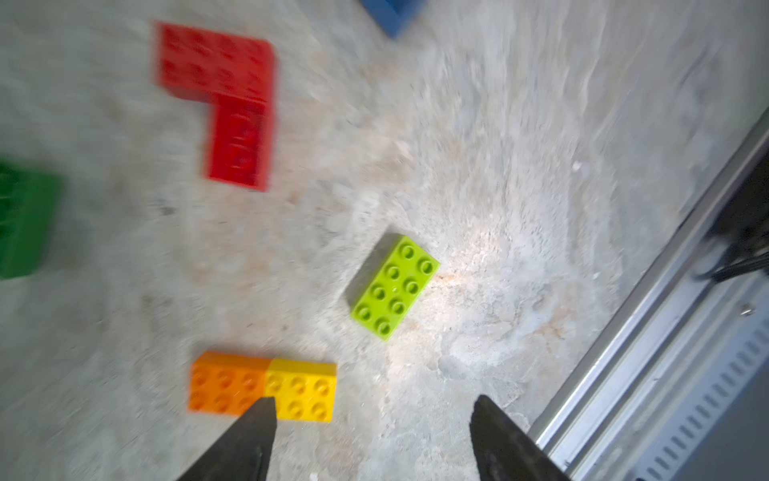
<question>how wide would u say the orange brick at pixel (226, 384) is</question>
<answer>About 4.7cm, judging by the image.</answer>
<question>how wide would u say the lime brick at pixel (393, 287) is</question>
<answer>Probably around 3.5cm.</answer>
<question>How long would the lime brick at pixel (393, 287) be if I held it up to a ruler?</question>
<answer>Looks like 6.6cm.</answer>
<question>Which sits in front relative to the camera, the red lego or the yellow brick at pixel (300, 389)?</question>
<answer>the red lego</answer>
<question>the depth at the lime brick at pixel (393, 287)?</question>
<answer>Estimated at 19.1cm.</answer>
